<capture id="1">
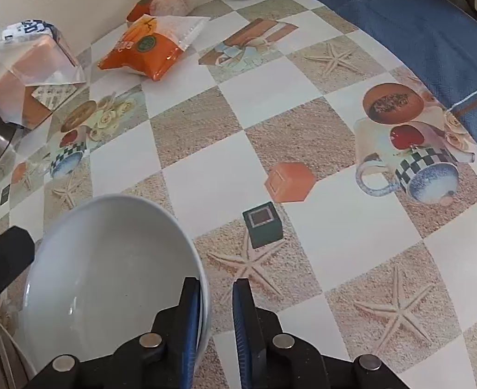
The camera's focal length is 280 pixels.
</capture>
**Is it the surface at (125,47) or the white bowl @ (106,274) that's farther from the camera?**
the surface at (125,47)

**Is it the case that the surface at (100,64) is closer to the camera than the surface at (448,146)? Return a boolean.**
false

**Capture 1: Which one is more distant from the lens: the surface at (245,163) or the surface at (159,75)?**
the surface at (159,75)

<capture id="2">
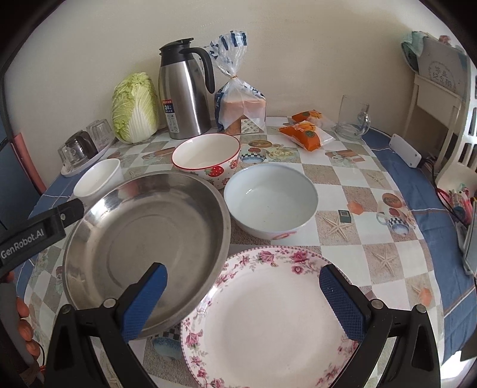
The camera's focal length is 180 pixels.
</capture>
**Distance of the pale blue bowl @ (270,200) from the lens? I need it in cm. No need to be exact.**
26 cm

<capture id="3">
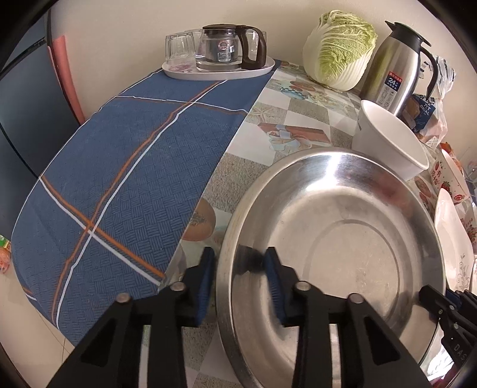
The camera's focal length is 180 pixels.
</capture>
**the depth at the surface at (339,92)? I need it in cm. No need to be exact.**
32 cm

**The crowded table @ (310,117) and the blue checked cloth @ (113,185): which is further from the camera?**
the crowded table

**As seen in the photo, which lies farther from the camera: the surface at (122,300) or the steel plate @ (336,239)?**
the steel plate @ (336,239)

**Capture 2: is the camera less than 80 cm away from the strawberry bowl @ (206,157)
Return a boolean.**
true

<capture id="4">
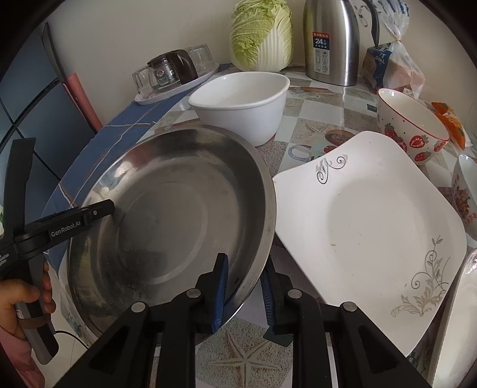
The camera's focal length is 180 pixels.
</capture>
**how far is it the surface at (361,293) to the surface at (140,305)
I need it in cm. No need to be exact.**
14 cm

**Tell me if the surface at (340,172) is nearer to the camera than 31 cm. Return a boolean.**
true

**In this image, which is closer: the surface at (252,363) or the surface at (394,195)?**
the surface at (252,363)

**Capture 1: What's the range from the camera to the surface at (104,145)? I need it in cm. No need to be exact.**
24 cm

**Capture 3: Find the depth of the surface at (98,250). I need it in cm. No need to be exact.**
12 cm

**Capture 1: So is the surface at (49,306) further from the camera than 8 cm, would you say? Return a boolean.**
true

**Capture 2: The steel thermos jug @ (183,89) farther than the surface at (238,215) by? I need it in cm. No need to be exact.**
13 cm

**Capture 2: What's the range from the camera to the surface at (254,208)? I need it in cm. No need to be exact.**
25 cm

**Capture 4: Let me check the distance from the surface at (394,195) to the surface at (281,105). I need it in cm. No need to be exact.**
15 cm

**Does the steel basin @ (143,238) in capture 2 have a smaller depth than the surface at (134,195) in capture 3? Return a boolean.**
false

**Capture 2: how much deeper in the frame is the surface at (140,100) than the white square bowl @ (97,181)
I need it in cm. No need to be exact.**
6 cm

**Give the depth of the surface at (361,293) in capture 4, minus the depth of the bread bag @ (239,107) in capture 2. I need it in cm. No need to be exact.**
-27 cm

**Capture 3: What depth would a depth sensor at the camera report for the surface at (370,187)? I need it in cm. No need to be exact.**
16 cm

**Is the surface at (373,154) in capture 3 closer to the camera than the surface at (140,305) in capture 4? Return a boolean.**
false

